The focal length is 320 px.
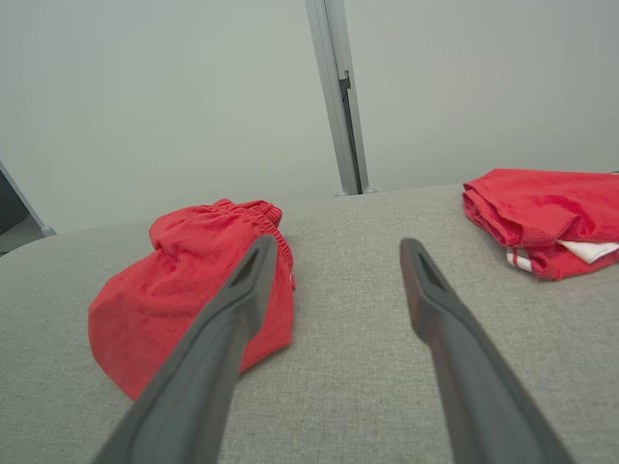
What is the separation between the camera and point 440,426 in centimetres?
16.5

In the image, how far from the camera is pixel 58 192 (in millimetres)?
966

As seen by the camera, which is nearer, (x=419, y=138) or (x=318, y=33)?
(x=318, y=33)

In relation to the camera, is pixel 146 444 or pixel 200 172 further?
pixel 200 172

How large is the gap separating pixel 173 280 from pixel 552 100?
0.70m

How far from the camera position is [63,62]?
0.74 metres

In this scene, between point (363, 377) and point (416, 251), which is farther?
point (363, 377)

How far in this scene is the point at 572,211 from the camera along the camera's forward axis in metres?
0.25

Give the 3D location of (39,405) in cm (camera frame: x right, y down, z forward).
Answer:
(-20.4, 13.1, 24.9)

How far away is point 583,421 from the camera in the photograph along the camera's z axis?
146 mm

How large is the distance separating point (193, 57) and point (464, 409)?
2.545 ft

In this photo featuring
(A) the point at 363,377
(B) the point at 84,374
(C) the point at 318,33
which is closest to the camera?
(A) the point at 363,377

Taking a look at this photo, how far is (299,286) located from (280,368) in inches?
3.16

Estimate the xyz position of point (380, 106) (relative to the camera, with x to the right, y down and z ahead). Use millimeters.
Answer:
(145, -259, 632)

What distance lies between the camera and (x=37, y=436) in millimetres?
227

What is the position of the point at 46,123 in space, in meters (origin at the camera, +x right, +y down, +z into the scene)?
(-0.671, -0.278, 0.843)

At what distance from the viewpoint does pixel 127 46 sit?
687 millimetres

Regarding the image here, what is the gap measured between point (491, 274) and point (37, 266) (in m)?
0.59

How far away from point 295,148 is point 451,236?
1.625ft

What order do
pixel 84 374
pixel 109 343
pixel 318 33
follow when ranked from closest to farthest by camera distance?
1. pixel 109 343
2. pixel 84 374
3. pixel 318 33

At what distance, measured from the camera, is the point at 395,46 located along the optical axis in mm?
568

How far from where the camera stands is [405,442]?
16.4 cm

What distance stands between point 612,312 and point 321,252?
0.778ft
